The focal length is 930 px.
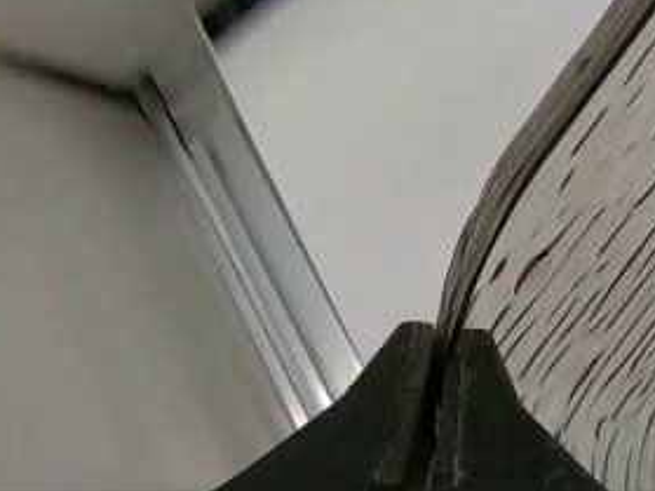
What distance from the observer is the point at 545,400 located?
0.166m

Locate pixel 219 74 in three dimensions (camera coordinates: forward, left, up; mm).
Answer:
(632, 69, 114)

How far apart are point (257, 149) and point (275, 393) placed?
156 mm

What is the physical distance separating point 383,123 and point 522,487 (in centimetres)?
47.6

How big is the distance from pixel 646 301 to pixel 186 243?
1.643 feet

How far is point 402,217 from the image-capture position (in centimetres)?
53.5

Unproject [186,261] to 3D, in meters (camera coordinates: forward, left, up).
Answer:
(0.634, 0.091, -0.011)

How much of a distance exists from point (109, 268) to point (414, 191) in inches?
7.36

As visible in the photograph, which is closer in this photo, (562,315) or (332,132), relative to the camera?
(562,315)

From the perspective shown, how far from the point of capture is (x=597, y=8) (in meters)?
0.479

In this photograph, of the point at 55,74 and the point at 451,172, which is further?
the point at 55,74

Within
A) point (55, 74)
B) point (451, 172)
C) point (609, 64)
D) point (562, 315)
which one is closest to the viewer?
point (609, 64)

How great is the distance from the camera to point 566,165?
0.448 ft

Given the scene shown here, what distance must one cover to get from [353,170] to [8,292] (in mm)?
198

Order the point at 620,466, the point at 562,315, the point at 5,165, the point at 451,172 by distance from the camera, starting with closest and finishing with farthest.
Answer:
the point at 562,315 < the point at 620,466 < the point at 451,172 < the point at 5,165

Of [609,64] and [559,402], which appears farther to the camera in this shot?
[559,402]

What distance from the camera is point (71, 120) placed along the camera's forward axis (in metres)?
0.629

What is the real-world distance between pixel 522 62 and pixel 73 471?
0.311 meters

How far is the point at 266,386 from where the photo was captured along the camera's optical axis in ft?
1.988

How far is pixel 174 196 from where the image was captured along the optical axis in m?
0.660

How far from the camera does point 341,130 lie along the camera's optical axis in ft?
1.847

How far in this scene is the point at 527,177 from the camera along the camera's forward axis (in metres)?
0.133

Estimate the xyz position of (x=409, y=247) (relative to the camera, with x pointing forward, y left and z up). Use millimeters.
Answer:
(532, -48, -1)
